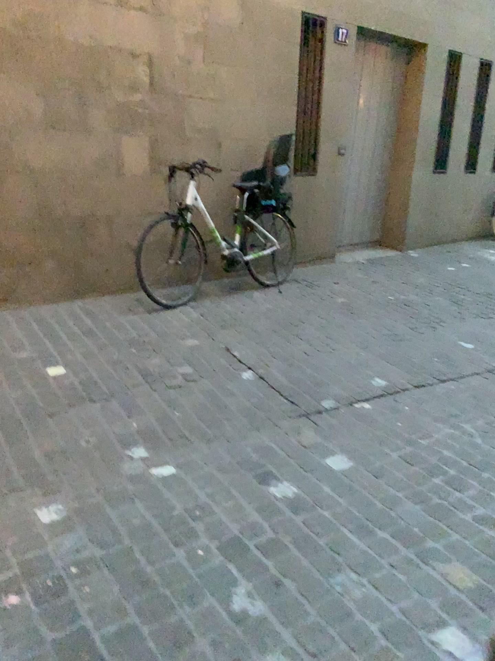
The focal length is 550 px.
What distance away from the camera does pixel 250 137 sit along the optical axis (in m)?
4.94

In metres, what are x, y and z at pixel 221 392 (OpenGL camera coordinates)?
(-0.14, -0.39, -3.06)

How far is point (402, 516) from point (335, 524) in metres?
0.28

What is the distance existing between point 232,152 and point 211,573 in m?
3.82

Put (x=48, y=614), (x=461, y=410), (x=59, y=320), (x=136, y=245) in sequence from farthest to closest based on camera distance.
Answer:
(x=136, y=245), (x=59, y=320), (x=461, y=410), (x=48, y=614)

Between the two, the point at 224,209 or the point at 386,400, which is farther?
the point at 224,209

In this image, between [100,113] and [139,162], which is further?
[139,162]

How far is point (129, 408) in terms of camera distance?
281 cm

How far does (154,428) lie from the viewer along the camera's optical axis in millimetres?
2645

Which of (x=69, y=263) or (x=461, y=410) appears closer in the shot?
(x=461, y=410)

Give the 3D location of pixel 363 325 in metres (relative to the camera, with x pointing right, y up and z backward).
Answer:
(0.92, -0.02, -4.33)

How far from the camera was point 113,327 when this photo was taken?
3.80 metres

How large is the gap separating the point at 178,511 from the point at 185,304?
2.47 m

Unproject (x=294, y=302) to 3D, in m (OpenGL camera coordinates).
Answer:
(0.41, 0.18, -4.72)

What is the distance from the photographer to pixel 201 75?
4.41 m

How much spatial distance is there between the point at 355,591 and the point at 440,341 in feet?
9.09

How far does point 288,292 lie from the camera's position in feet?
16.3

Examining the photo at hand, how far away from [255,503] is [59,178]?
2753mm

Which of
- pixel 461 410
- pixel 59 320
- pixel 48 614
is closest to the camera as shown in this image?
pixel 48 614

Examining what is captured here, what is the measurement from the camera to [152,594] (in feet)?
5.48

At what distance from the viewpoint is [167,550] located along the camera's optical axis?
1858mm

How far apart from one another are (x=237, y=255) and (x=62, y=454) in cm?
263

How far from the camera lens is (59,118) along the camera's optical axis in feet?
12.2
